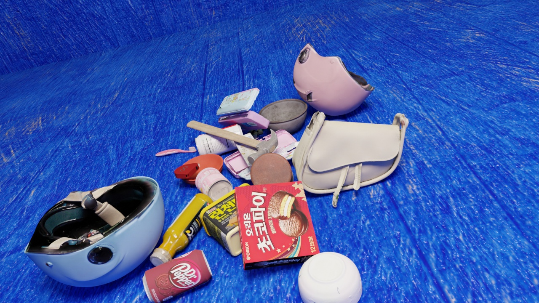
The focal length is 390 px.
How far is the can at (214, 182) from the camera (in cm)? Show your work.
Edges: (200, 171), (224, 195)
Actual size: about 8.1 cm
Size in the image = sqrt((224 - 200)^2 + (195 - 171)^2) = 34 px
Depth = focal length * actual size / size in the image = 390 * 8.1 / 34 = 92.9 cm
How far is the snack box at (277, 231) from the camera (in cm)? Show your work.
Edges: (272, 183), (282, 265)
Actual size: about 15.4 cm
Size in the image = sqrt((282 - 272)^2 + (265 - 183)^2) = 83 px
Depth = focal length * actual size / size in the image = 390 * 15.4 / 83 = 72.4 cm
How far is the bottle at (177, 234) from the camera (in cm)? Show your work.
Edges: (208, 197), (154, 266)
Actual size: about 18.7 cm
Size in the image = sqrt((208 - 154)^2 + (266 - 197)^2) = 88 px
Depth = focal length * actual size / size in the image = 390 * 18.7 / 88 = 82.9 cm
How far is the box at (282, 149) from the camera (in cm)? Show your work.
Edges: (228, 169), (294, 137)
Actual size: about 18.9 cm
Size in the image = sqrt((294 - 228)^2 + (169 - 137)^2) = 73 px
Depth = focal length * actual size / size in the image = 390 * 18.9 / 73 = 101.0 cm
